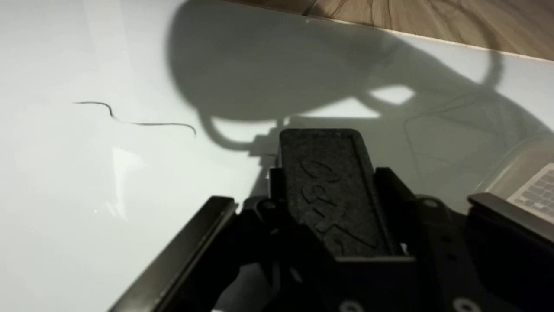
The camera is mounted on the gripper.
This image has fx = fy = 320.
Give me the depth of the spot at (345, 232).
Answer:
Depth: 14.0 cm.
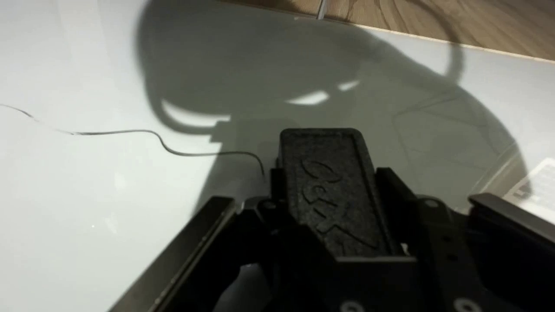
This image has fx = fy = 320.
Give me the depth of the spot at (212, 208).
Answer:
Depth: 11.7 cm.
